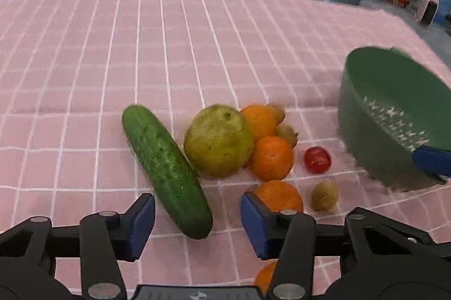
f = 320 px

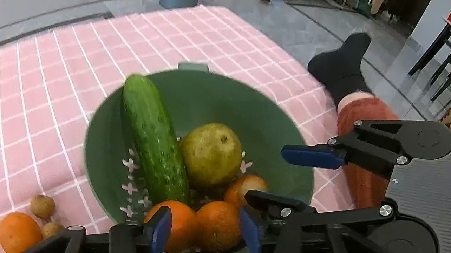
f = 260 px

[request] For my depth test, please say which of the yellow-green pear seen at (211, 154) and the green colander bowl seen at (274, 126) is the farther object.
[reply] the green colander bowl
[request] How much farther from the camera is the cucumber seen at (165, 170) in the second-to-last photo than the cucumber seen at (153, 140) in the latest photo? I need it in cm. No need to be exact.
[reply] 4 centimetres
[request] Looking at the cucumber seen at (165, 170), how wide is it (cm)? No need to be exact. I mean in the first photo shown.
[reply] about 4 centimetres
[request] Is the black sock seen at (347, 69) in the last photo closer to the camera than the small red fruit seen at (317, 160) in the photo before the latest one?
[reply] nope
